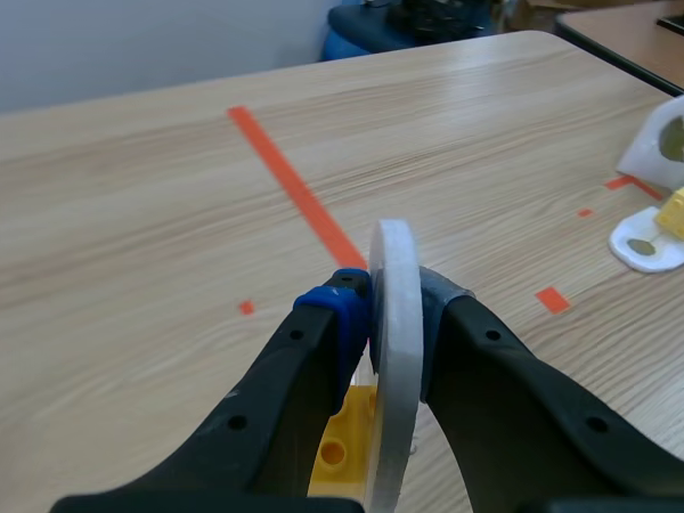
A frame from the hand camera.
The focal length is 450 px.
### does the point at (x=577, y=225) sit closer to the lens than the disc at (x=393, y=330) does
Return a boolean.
false

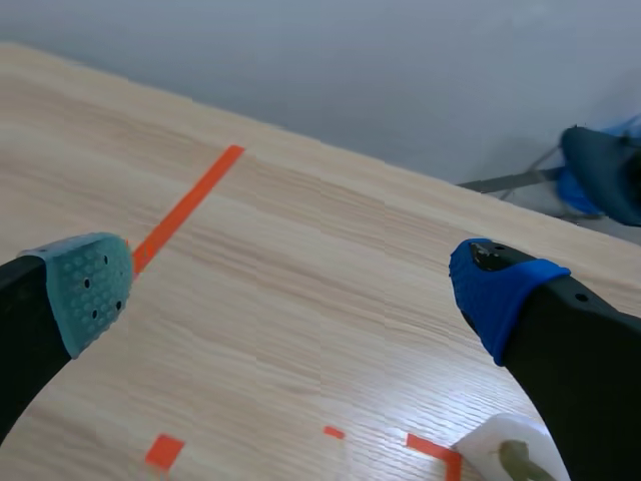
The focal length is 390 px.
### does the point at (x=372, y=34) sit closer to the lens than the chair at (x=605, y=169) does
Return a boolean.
true

